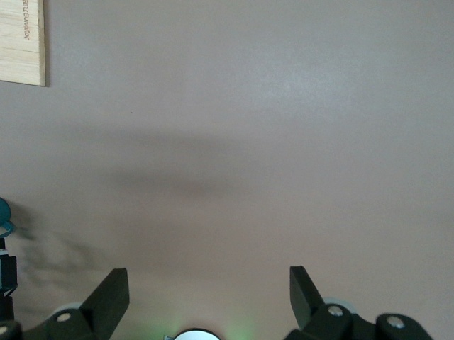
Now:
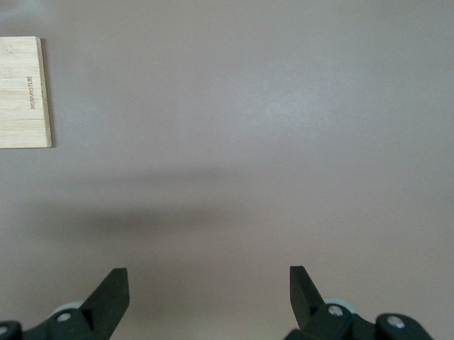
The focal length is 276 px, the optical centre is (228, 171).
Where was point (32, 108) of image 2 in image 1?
[26, 37]
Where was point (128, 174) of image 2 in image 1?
[125, 129]
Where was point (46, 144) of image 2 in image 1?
[39, 82]
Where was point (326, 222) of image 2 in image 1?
[327, 211]
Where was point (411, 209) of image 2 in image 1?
[417, 212]
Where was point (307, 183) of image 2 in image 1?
[315, 167]
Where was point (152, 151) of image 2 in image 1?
[154, 108]
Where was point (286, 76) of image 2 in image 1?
[314, 47]
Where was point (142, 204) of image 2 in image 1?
[136, 163]
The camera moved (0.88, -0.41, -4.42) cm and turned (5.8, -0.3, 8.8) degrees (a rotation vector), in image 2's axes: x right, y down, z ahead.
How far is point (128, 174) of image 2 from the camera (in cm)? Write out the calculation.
Same point in image 1: (125, 129)
Lens distortion: small
Corrected for the turn = (125, 129) rotated by (-5.8, 0.3, -8.8) degrees = (124, 173)
Shift in x = 124 − 128 = -4 px, too small to triangulate
Depth ≈ 62.9 cm
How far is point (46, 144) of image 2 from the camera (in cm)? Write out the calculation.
Same point in image 1: (39, 82)
Lens distortion: small
Corrected for the turn = (39, 82) rotated by (-5.8, 0.3, -8.8) degrees = (36, 141)
Shift in x = 36 − 46 = -10 px
Pixels from centre = 36 − 228 = -192 px
Depth = (focal length × move right − pixels from centre × move ahead) / shift = (276 × 0.88 − (-192) × (-4.42)) / (-10) = (242.88 − 848.64) / (-10) = -605.76 / (-10) = 60.6 cm
